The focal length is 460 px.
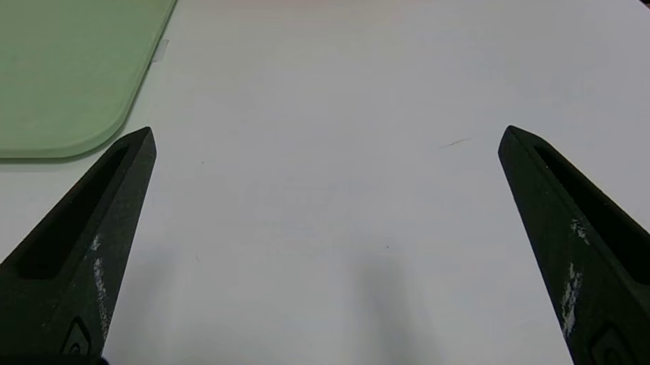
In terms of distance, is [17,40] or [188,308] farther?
[17,40]

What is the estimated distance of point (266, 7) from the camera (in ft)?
1.259

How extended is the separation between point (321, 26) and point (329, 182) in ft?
0.570

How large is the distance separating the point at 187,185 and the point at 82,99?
0.108 metres

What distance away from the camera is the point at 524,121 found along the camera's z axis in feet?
0.944

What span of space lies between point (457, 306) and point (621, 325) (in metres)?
0.119

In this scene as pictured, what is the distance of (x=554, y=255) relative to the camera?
0.342 feet

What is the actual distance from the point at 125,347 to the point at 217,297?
0.041 metres

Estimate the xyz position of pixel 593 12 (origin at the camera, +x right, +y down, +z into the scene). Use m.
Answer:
(0.227, -0.145, 0.398)

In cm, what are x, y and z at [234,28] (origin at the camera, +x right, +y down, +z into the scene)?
(-7.3, -12.4, 35.6)

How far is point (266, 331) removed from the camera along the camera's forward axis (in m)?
0.185

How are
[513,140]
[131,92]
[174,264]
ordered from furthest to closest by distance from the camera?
[131,92] > [174,264] > [513,140]

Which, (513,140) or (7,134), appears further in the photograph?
(7,134)

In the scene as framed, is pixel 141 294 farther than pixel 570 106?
No

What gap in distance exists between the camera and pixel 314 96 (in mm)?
296

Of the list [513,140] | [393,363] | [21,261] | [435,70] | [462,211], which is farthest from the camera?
[435,70]

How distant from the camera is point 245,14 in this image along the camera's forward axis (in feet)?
1.220

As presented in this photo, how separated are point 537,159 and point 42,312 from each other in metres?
0.109

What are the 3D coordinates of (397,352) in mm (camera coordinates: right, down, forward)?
(28, 66, 182)

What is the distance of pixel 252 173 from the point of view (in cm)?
24.6

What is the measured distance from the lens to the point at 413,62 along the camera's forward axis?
33.1cm

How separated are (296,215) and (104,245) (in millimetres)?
143

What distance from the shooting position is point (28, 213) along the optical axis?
21.8cm
